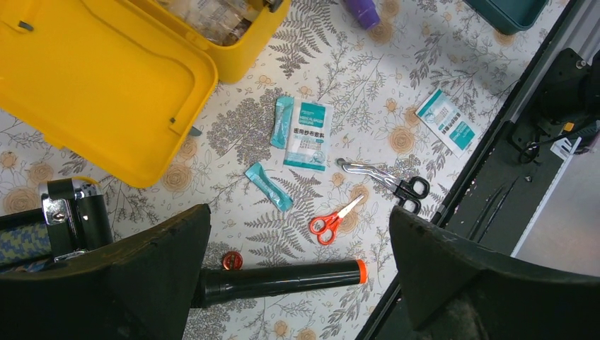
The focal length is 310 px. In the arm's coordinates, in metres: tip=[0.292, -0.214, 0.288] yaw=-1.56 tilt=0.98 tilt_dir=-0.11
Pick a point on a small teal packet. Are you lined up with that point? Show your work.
Small teal packet: at (272, 190)
Where the gripper would land if it went straight down: (265, 205)
Error right in the image ≈ 0.008 m
Error up in the image ≈ 0.020 m
Image right, in the arm's axes = (cos(yaw), sin(yaw)) = (cos(-1.56), sin(-1.56)) = (0.011, -1.000)
Image up, in the arm's axes = (-sin(yaw), cos(yaw)) = (1.000, 0.011)
Move = error right × image right + error up × image up = 0.008 × (0.011, -1.000) + 0.020 × (1.000, 0.011) = (0.020, -0.008) m
New position = tip + move = (0.292, -0.214) + (0.020, -0.008) = (0.312, -0.222) m
Distance to move = √(0.020² + (-0.008)²) = 0.022 m
Lined up (within 0.02 m)? 0.022 ≥ 0.02, so no
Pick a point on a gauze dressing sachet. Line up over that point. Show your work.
Gauze dressing sachet: at (309, 139)
Where the gripper would land if it went straight down: (265, 205)
Error right in the image ≈ 0.060 m
Error up in the image ≈ 0.092 m
Image right, in the arm's axes = (cos(yaw), sin(yaw)) = (cos(-1.56), sin(-1.56)) = (0.011, -1.000)
Image up, in the arm's axes = (-sin(yaw), cos(yaw)) = (1.000, 0.011)
Move = error right × image right + error up × image up = 0.060 × (0.011, -1.000) + 0.092 × (1.000, 0.011) = (0.093, -0.059) m
New position = tip + move = (0.292, -0.214) + (0.093, -0.059) = (0.385, -0.273) m
Distance to move = √(0.093² + (-0.059)²) = 0.110 m
Lined up to begin with (within 0.02 m)? 0.110 ≥ 0.02, so no
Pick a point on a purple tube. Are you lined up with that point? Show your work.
Purple tube: at (367, 23)
Where the gripper would land if it went straight down: (265, 205)
Error right in the image ≈ 0.142 m
Error up in the image ≈ 0.261 m
Image right, in the arm's axes = (cos(yaw), sin(yaw)) = (cos(-1.56), sin(-1.56)) = (0.011, -1.000)
Image up, in the arm's axes = (-sin(yaw), cos(yaw)) = (1.000, 0.011)
Move = error right × image right + error up × image up = 0.142 × (0.011, -1.000) + 0.261 × (1.000, 0.011) = (0.263, -0.139) m
New position = tip + move = (0.292, -0.214) + (0.263, -0.139) = (0.555, -0.353) m
Distance to move = √(0.263² + (-0.139)²) = 0.297 m
Lined up (within 0.02 m)? 0.297 ≥ 0.02, so no
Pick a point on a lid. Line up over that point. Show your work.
Lid: at (109, 81)
Where the gripper would land if it went straight down: (265, 205)
Error right in the image ≈ -0.175 m
Error up in the image ≈ 0.134 m
Image right, in the arm's axes = (cos(yaw), sin(yaw)) = (cos(-1.56), sin(-1.56)) = (0.011, -1.000)
Image up, in the arm's axes = (-sin(yaw), cos(yaw)) = (1.000, 0.011)
Move = error right × image right + error up × image up = -0.175 × (0.011, -1.000) + 0.134 × (1.000, 0.011) = (0.132, 0.176) m
New position = tip + move = (0.292, -0.214) + (0.132, 0.176) = (0.424, -0.038) m
Distance to move = √(0.132² + 0.176²) = 0.220 m
Lined up to begin with (within 0.02 m)? 0.220 ≥ 0.02, so no
